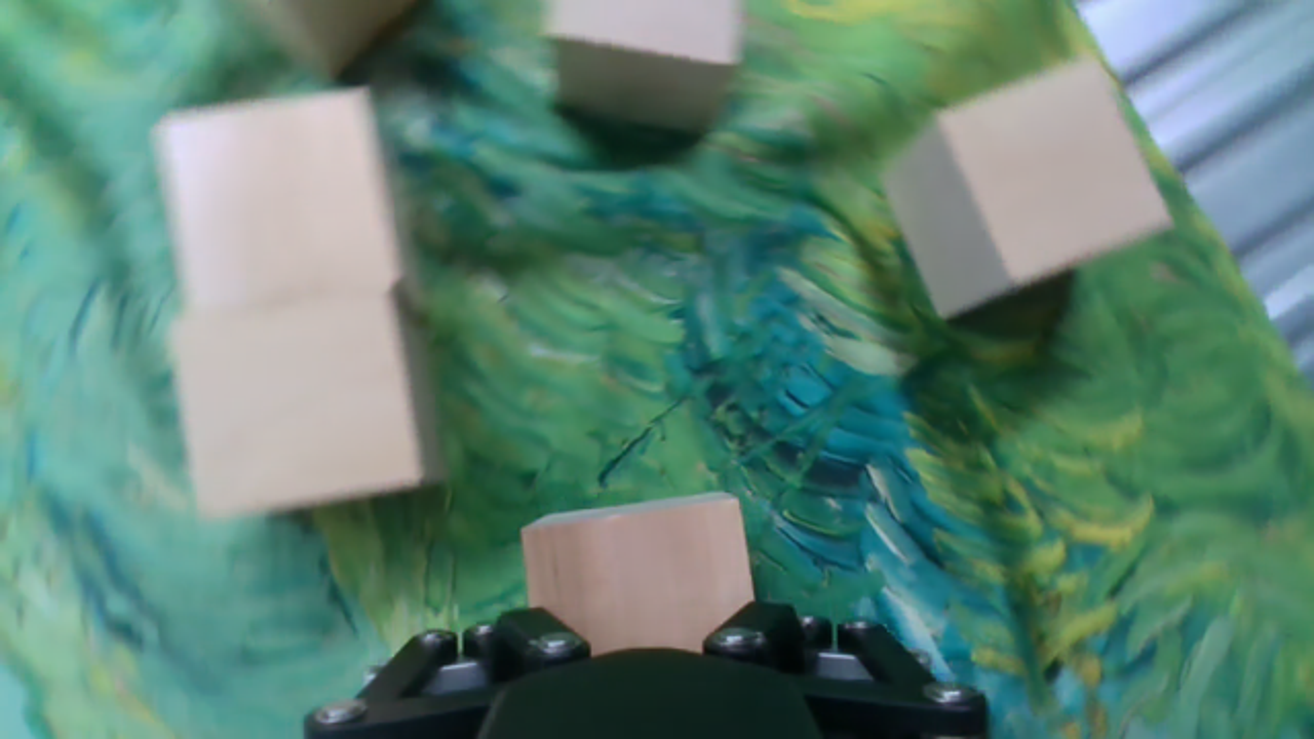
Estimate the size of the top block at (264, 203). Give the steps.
True span: about 6.0 cm
Edges: (170, 214), (388, 189)
Apparent span = sqrt((388 - 170)^2 + (214 - 189)^2) = 219 px
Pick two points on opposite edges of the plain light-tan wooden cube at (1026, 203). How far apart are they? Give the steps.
True span: about 6.1 cm
Edges: (983, 97), (1056, 273)
Apparent span = sqrt((1056 - 983)^2 + (273 - 97)^2) = 191 px
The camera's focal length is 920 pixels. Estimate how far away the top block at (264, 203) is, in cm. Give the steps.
Depth = focal length * true span / apparent span = 920 * 6.0 / 219 = 25.2 cm
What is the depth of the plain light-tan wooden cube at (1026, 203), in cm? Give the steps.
Depth = focal length * true span / apparent span = 920 * 6.1 / 191 = 29.4 cm
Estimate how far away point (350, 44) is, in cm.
32.1
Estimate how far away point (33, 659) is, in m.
0.294
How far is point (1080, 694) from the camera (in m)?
0.335
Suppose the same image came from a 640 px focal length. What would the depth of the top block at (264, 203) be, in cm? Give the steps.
Depth = focal length * true span / apparent span = 640 * 6.0 / 219 = 17.5 cm
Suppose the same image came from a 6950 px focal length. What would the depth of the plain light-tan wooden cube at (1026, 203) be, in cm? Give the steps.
Depth = focal length * true span / apparent span = 6950 * 6.1 / 191 = 222.0 cm
